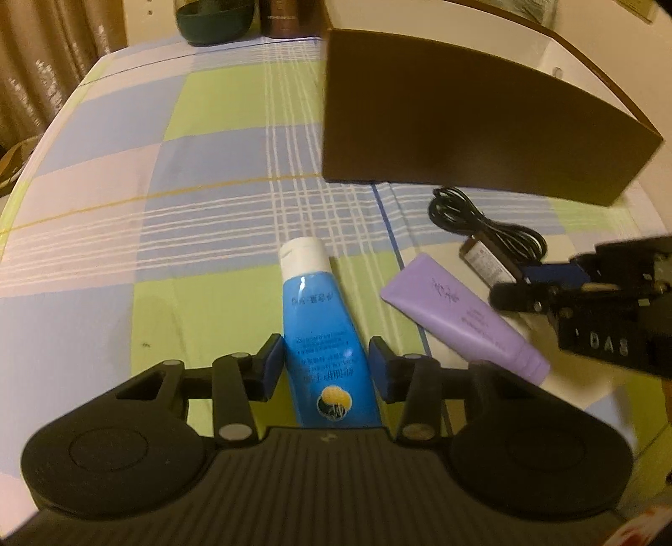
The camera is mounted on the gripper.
Question: Next: the checked cloth located at (202, 177) or pixel (105, 281), which is closer to the camera? Reply in plain English.
Answer: It's pixel (105, 281).

Question: Can you estimate how far pixel (119, 248) is from pixel (205, 390)? A rough figure will do. Reply in plain English.
Answer: Best guess: 6 in.

Question: Is the blue tube located at (326, 336) less than 3.6 in away from where the picture was taken? True or false?
Answer: False

Question: Measure how far the blue tube located at (326, 336) and pixel (105, 281) are from each other. A rough figure will do. Reply in plain English.
Answer: I'd say 6 in.

Question: Could you check if pixel (119, 248) is closer to the camera than 20 in? True or false?
Answer: True

Question: If I'm looking through this camera, how far away is pixel (119, 281)? A rough figure will do. Reply in plain English.
Answer: 7 in, roughly.

Question: Range to pixel (90, 196)? A rough figure will do. Reply in plain English.
Answer: About 8 in.

